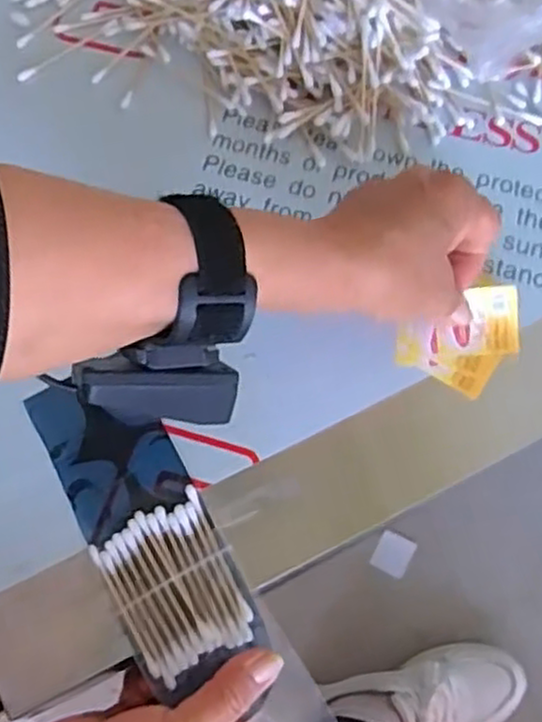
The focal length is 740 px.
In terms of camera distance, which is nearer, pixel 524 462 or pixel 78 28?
pixel 78 28

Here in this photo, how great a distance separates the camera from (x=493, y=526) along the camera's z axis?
2.719 ft

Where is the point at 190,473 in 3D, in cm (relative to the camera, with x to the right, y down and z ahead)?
(-4.1, 5.9, 37.7)

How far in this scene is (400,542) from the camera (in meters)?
0.808

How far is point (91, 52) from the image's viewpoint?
1.580 ft

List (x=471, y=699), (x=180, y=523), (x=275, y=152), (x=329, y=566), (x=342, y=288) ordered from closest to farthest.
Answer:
(x=342, y=288) → (x=180, y=523) → (x=275, y=152) → (x=471, y=699) → (x=329, y=566)

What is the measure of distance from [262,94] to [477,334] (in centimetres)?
19.3

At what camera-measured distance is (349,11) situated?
0.434 metres

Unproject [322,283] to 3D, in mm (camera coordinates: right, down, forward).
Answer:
(22, -32, 320)

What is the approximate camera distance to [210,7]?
1.514 ft

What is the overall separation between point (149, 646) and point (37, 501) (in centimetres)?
9.4

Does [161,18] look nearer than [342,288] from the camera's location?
No

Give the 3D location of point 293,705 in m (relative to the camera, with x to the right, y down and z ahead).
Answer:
(0.011, 0.162, 0.332)

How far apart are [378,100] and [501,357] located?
17.5cm

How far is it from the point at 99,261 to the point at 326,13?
10.08 inches

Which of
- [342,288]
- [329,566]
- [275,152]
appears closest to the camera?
[342,288]

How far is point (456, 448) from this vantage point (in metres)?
0.383

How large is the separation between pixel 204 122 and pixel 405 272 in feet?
0.622

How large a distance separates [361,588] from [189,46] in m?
0.553

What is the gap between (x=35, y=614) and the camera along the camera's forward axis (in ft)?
1.144

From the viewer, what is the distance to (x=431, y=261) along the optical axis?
0.338 metres

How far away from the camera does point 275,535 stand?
0.361 m
